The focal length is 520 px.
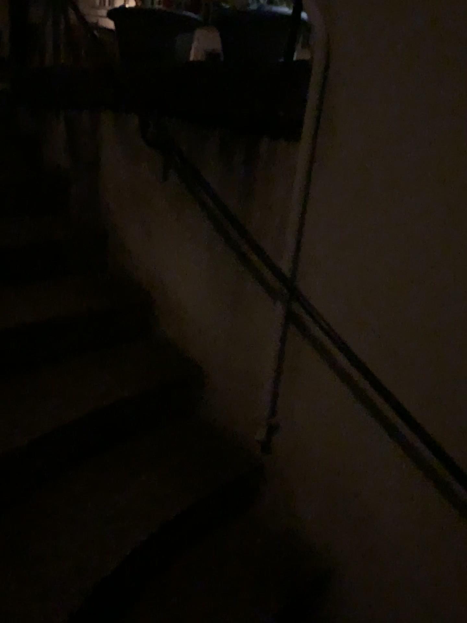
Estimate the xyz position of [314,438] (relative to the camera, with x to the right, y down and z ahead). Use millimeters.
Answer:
(237, 390, 1530)

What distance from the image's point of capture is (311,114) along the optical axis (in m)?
1.34

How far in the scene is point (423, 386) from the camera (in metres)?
1.25

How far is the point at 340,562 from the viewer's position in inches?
59.9

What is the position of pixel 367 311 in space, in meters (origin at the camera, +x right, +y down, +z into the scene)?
(0.34, 0.02, 1.33)

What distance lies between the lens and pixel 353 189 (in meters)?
1.30

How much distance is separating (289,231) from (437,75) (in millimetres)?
529

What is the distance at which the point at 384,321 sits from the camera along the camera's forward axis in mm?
1292

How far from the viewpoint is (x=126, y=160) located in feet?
6.57

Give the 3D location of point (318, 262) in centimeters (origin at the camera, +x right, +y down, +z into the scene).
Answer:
(23, -11, 141)

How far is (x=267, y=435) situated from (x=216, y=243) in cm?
64

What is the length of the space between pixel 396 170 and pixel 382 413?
0.60 meters

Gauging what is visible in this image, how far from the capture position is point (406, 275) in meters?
1.23

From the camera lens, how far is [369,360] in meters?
1.35

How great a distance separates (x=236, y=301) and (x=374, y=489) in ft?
2.25

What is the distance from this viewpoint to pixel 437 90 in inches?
43.5

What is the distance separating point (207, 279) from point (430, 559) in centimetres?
104
